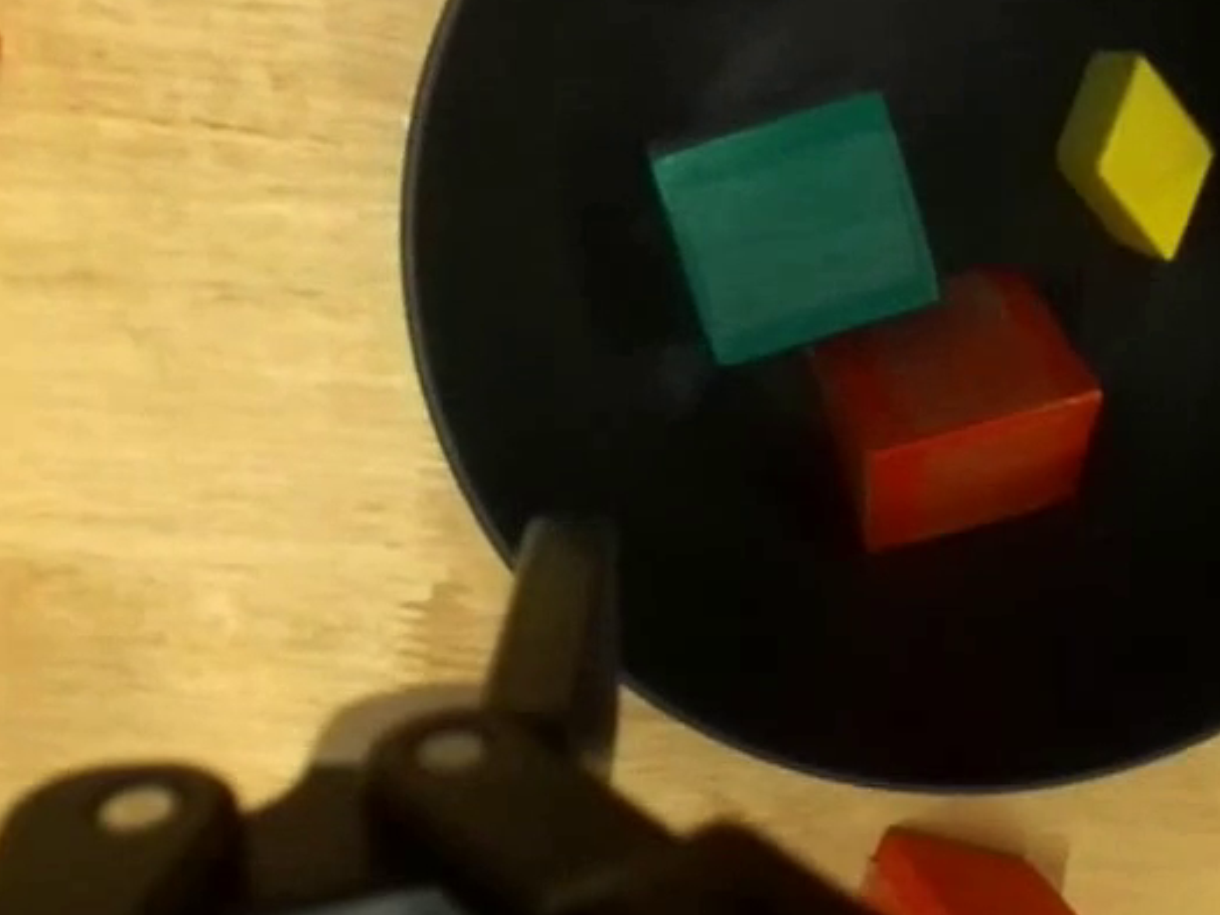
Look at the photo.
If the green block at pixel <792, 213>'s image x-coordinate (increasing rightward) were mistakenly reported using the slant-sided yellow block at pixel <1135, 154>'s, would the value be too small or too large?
too large
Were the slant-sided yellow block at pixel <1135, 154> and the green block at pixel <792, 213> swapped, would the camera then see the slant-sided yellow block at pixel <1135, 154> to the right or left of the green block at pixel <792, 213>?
left
